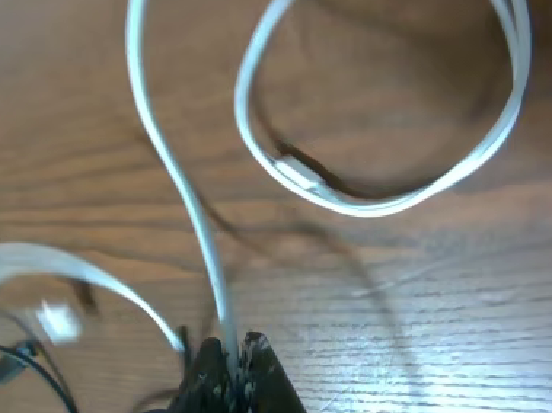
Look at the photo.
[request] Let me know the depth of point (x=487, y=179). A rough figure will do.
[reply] 17 centimetres
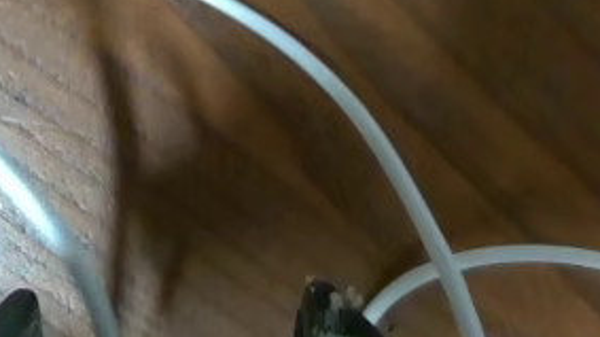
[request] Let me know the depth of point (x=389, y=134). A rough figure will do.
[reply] 13 centimetres
